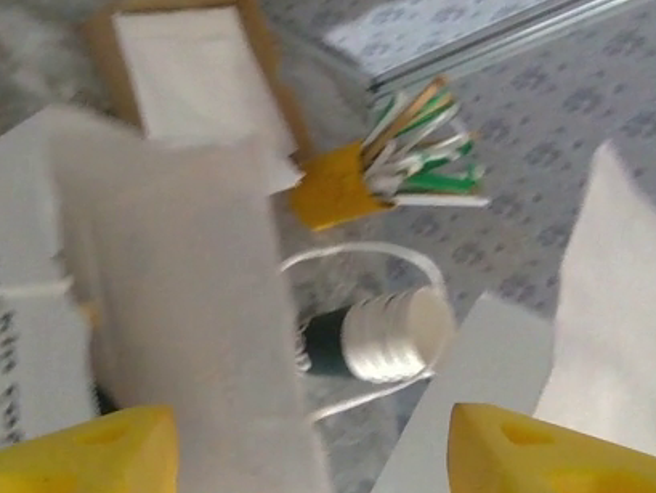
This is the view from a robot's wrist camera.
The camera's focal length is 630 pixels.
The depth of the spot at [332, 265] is 826 millimeters.
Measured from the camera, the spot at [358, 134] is 940 millimeters away.
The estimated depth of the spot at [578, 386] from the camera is 179 millimeters.
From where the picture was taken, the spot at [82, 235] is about 415 millimeters away.
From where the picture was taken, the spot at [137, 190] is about 345 millimeters away.
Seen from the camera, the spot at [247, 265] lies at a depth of 325 millimeters.
